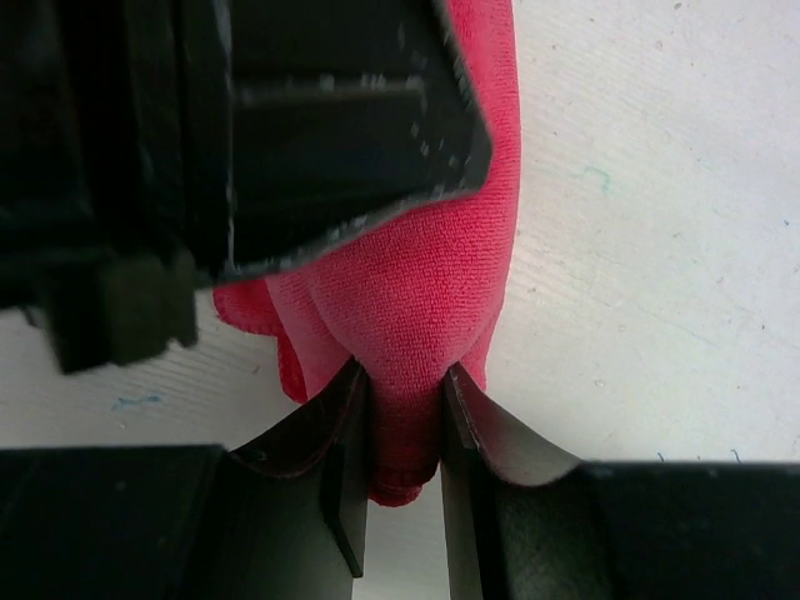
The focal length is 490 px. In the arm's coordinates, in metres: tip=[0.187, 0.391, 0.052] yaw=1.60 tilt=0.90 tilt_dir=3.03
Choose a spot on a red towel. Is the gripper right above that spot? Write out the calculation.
Red towel: pixel (406, 300)
Going straight down, the gripper lands at: (405, 366)
Offset right in the image ≈ -0.005 m
Offset up in the image ≈ 0.019 m
Image right, in the arm's axes = (cos(yaw), sin(yaw)) = (cos(1.60), sin(1.60)) = (-0.029, 1.000)
Image up, in the arm's axes = (-sin(yaw), cos(yaw)) = (-1.000, -0.029)
Move = offset right * image right + offset up * image up = -0.005 * (-0.029, 1.000) + 0.019 * (-1.000, -0.029) = (-0.019, -0.006) m
New position = tip + move = (0.187, 0.391) + (-0.019, -0.006) = (0.168, 0.385) m
Length of the move = sqrt((-0.019)^2 + (-0.006)^2) = 0.01992 m
Lined up (within 0.02 m)? 0.01992 < 0.02, so yes
